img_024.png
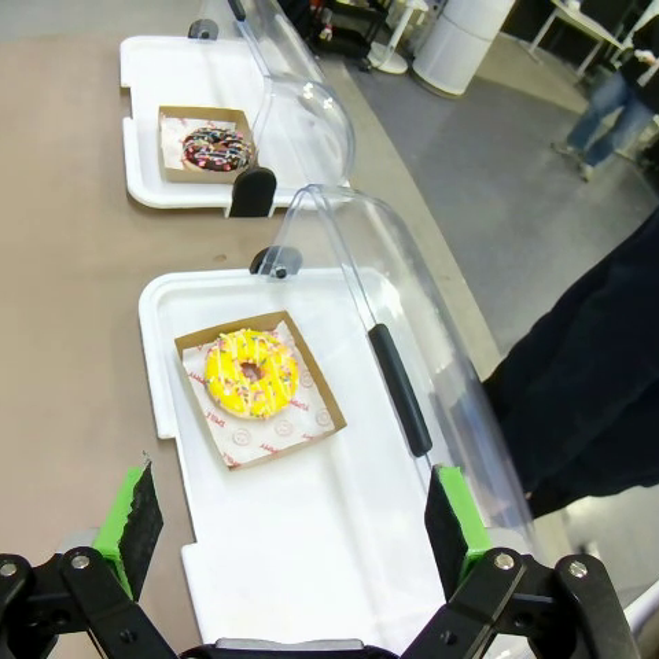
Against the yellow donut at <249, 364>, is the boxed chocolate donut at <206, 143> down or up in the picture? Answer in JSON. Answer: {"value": "up"}
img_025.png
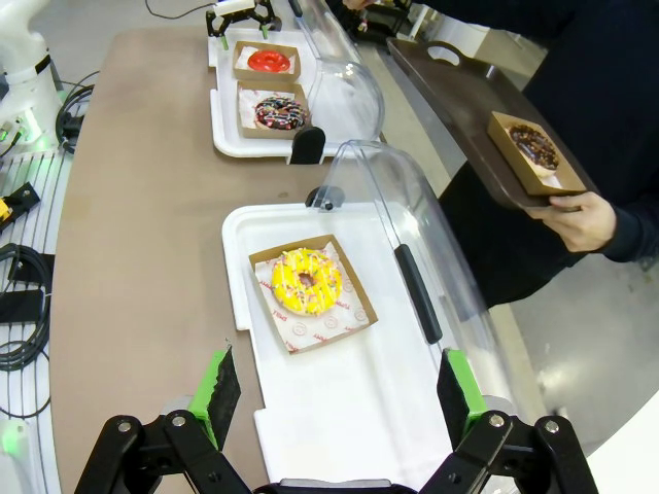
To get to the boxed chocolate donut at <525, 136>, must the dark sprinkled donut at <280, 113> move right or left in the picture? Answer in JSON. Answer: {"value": "right"}
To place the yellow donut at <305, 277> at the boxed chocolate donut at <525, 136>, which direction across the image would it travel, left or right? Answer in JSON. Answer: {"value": "right"}
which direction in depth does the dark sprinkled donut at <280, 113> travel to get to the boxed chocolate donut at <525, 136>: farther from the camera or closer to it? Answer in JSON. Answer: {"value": "closer"}
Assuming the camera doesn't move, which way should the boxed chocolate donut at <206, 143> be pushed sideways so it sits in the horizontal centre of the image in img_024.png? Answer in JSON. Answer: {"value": "right"}
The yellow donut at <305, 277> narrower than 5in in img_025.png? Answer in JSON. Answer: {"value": true}
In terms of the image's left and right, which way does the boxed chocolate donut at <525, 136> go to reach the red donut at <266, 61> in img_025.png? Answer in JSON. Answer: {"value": "left"}
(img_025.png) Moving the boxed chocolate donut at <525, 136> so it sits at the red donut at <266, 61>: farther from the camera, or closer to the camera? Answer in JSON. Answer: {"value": "farther"}
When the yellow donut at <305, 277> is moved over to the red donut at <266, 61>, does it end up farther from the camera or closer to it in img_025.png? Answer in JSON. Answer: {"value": "farther"}
